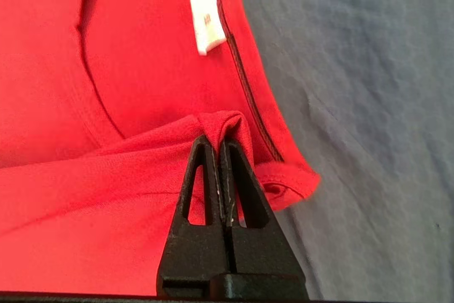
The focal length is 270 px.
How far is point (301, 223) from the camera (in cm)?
14.0
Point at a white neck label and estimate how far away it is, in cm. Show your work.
Position in the image: (207, 26)
Endpoints: (194, 28), (221, 24)
Span in pixels = √((221 - 194)² + (28 - 24)²) = 27 px
Real span ≈ 1.4 cm
Distance = focal length · real span / span in pixels = 270 · 1.4 / 27 = 14.0 cm
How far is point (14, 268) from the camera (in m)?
0.17
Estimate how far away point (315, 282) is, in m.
0.15
